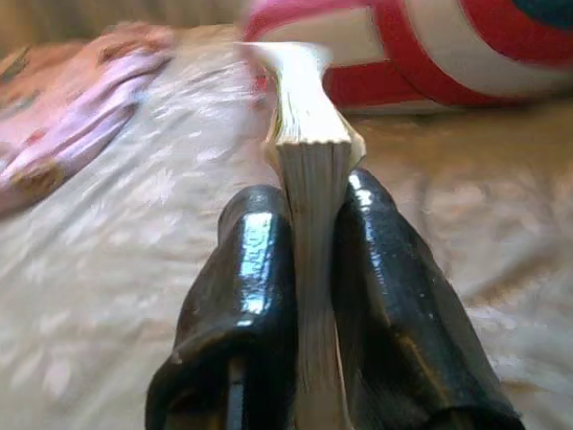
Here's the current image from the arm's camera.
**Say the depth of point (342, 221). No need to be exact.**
7 cm

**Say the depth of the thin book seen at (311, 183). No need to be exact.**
7 cm

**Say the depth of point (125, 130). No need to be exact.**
79 cm

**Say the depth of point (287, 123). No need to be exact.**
8 cm

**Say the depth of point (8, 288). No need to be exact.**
49 cm

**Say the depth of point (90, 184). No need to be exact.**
65 cm

